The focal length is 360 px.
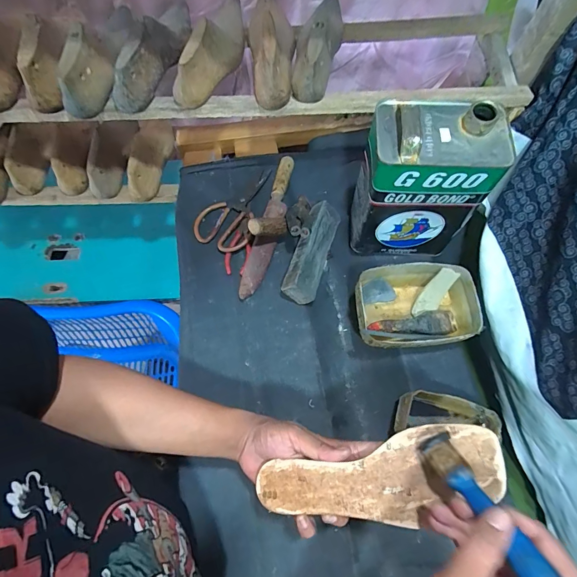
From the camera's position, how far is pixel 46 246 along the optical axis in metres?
0.96

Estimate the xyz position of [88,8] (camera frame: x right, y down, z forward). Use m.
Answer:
(-0.452, -0.634, 0.809)

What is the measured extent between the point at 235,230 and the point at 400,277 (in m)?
0.31

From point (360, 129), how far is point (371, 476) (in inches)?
26.35

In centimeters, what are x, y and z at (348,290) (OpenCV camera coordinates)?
(11.1, 0.3, 66.5)

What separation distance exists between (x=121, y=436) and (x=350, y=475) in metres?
0.25

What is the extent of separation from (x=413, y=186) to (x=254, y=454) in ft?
1.26

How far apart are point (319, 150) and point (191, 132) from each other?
10.83 inches

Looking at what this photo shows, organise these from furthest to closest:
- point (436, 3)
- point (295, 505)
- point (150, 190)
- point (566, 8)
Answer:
point (436, 3), point (150, 190), point (566, 8), point (295, 505)

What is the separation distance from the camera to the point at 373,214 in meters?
0.54

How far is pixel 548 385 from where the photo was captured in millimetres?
589

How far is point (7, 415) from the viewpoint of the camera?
9.37 inches

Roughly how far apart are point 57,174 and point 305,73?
1.659 feet

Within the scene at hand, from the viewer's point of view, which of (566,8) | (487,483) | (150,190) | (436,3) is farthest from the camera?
(436,3)

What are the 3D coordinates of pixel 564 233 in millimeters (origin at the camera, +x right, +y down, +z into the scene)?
(438, -87, 566)

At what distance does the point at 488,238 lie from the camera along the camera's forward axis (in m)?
0.70

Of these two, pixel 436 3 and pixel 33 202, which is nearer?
pixel 33 202

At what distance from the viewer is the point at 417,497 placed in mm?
341

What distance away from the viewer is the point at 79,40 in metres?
0.50

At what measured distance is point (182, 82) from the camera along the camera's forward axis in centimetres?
50.8

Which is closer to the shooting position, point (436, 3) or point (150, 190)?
point (150, 190)

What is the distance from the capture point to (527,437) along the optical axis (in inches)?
28.75

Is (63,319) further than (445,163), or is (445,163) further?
(63,319)
